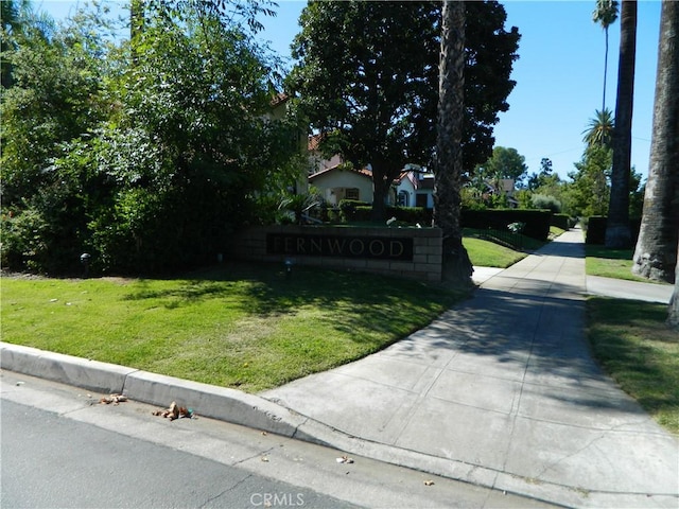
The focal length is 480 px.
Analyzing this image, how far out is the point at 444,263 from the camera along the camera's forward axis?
32.4ft

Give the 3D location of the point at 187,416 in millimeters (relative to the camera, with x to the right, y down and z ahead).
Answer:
(-1400, 1487, 4387)

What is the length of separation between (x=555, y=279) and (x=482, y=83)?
14.0 m

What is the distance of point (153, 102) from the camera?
30.1 feet

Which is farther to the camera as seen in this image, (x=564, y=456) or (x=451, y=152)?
(x=451, y=152)

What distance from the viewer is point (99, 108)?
1135 centimetres

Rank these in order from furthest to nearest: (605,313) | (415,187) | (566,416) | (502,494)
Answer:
(415,187), (605,313), (566,416), (502,494)

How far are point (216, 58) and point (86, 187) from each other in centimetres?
402

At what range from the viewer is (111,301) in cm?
770

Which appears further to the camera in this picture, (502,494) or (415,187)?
(415,187)

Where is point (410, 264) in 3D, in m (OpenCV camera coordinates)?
(1.45, 0.21, 9.79)

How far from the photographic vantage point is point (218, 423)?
13.9 ft

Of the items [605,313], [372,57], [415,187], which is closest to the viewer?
[605,313]

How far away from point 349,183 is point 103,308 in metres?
32.9

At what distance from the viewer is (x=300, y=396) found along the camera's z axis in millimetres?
4500

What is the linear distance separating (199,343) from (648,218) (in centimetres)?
1286

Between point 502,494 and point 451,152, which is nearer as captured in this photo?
point 502,494

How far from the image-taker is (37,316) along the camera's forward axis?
702 centimetres

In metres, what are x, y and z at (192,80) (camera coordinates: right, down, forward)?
(-2.91, -3.46, 9.45)

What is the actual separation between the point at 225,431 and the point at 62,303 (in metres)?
5.11

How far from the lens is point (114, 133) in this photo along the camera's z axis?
9.73 meters

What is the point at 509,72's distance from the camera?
24.5m

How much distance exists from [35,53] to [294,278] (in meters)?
8.51
